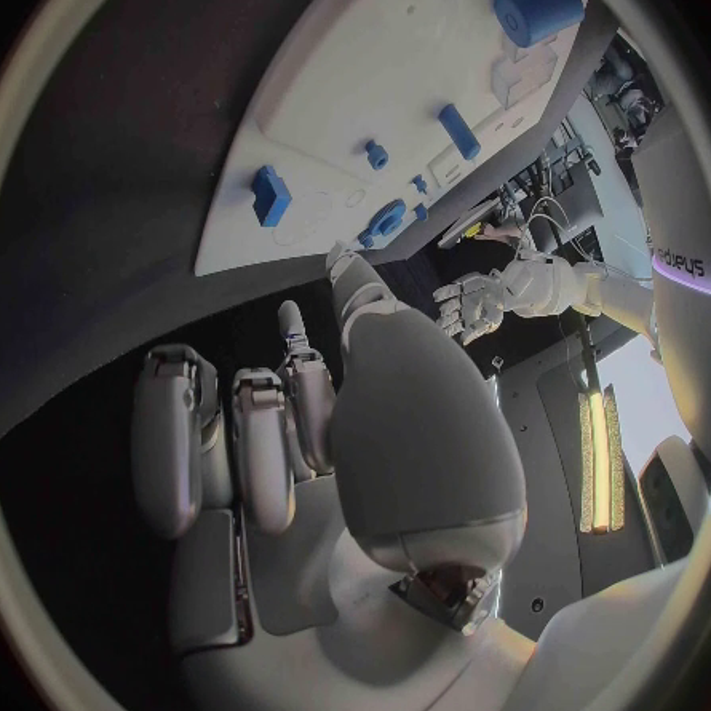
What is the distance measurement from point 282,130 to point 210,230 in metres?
0.077

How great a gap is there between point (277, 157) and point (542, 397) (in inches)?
102.67

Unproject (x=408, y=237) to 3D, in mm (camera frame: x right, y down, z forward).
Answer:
(138, -244, 516)

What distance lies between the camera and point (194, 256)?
5.07 inches

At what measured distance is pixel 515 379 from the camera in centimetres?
229.1

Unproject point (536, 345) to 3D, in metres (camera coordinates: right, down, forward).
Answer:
(2.385, -0.085, 2.269)

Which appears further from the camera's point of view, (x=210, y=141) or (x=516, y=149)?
(x=516, y=149)

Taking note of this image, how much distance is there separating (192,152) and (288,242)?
0.438 feet

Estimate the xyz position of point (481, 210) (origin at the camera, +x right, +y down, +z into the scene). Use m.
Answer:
(0.978, -0.888, 1.350)

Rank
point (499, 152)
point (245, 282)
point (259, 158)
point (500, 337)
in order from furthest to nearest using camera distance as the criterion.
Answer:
point (500, 337) > point (499, 152) > point (245, 282) > point (259, 158)

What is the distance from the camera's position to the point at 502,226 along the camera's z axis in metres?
1.396

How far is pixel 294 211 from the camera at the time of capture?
6.37 inches

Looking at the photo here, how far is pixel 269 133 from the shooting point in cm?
7.3

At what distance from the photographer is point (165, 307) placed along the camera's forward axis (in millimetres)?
147

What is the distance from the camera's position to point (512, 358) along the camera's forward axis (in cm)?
250.0

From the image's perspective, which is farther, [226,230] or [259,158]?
[226,230]

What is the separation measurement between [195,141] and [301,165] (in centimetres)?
7.0

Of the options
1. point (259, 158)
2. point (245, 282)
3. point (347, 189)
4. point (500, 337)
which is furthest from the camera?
point (500, 337)

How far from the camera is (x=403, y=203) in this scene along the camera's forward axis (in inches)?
10.48

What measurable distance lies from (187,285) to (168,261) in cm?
3.9

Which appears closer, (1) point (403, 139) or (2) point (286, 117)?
(2) point (286, 117)

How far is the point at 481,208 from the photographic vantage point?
134.5 centimetres

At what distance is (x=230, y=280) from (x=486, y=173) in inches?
20.30
